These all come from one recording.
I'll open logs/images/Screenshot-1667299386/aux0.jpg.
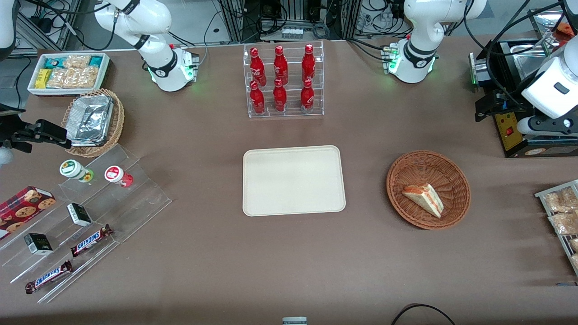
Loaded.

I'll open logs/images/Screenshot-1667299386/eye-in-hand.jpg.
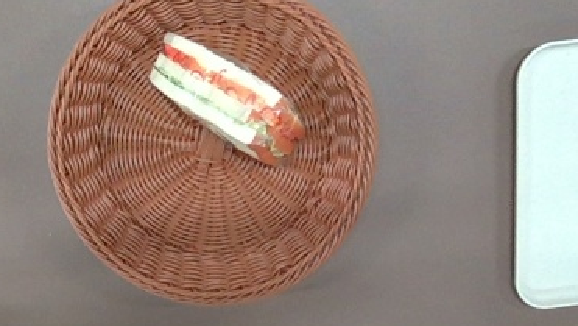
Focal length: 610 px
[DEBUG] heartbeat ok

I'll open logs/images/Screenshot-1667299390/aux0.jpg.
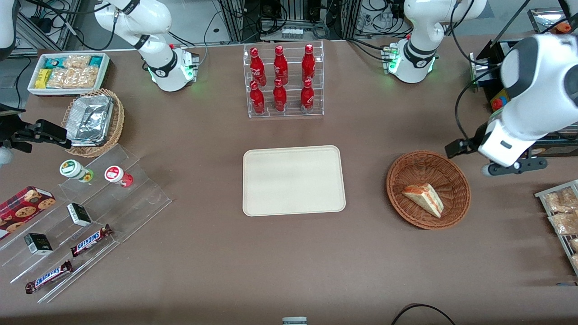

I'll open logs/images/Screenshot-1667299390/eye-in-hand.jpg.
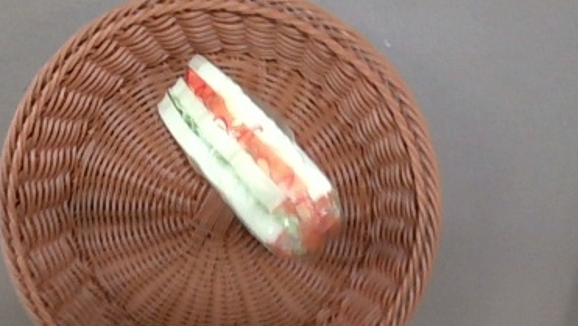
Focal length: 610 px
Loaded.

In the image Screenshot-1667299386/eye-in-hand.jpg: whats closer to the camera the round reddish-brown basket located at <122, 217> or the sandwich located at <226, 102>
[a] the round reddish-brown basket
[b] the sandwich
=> b
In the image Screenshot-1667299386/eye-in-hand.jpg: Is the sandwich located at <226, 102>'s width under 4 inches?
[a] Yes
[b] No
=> a
